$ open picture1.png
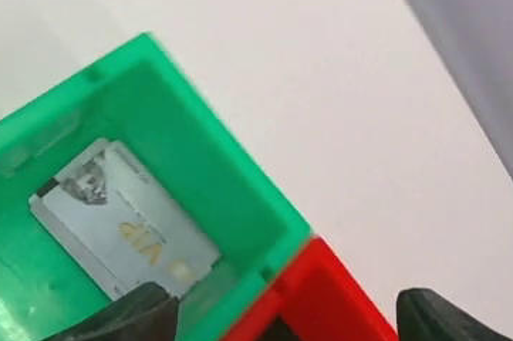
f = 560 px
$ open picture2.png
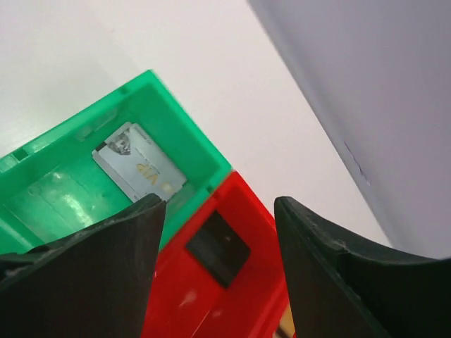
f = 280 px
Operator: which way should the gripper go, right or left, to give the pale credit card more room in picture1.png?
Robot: Right.
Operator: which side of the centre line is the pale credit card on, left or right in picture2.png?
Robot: Left.
